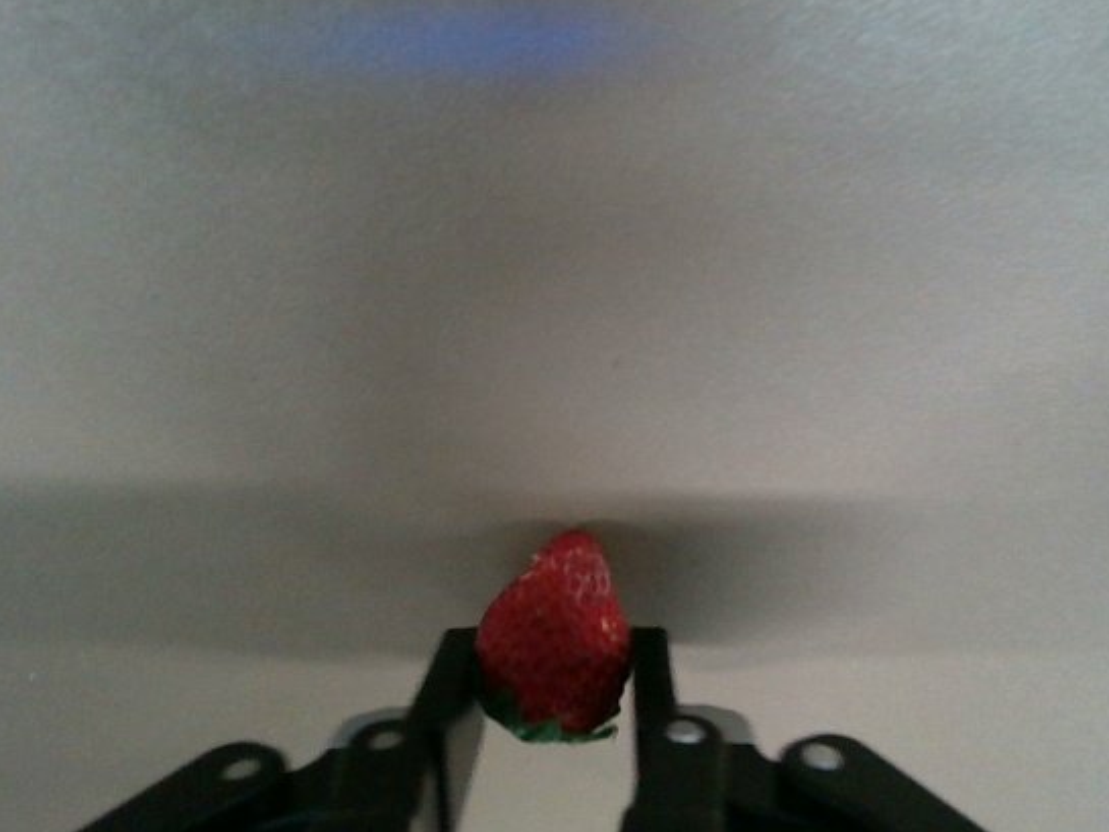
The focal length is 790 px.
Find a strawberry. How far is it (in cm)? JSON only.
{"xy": [554, 633], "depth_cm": 13.7}
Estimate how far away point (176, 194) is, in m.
0.121
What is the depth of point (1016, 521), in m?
0.150
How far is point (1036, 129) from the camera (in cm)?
11.6
